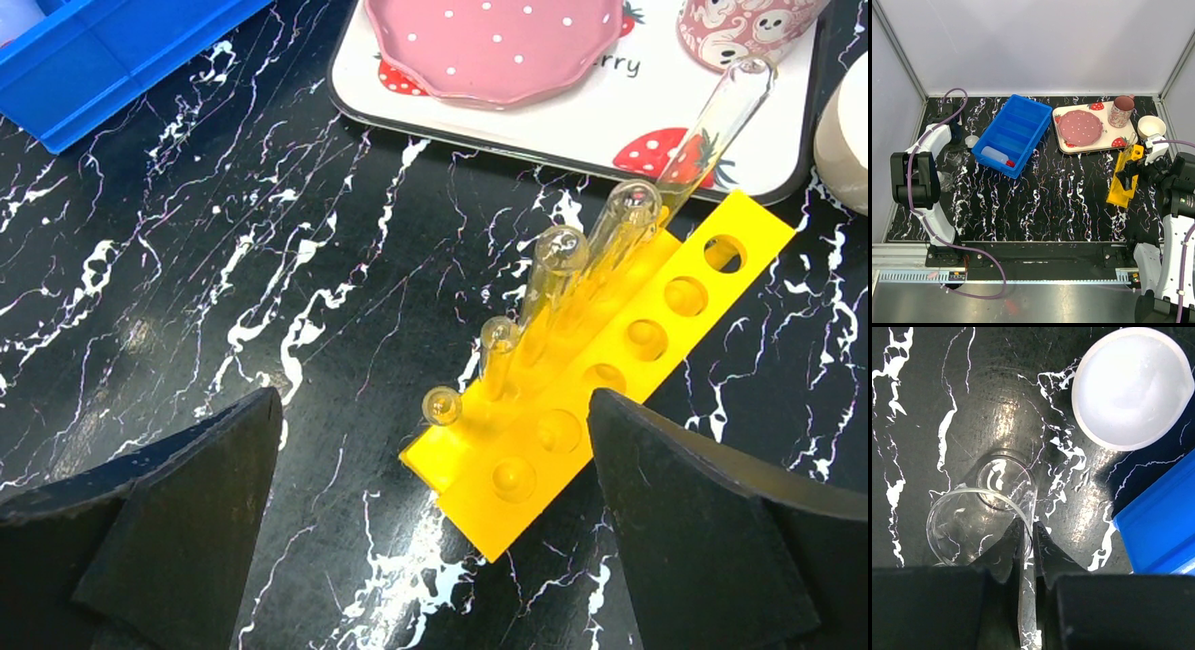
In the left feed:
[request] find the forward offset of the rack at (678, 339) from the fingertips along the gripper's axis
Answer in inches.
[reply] Approx. 3.3 inches.
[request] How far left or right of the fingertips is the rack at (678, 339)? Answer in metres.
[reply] I'd say 0.120 metres right.
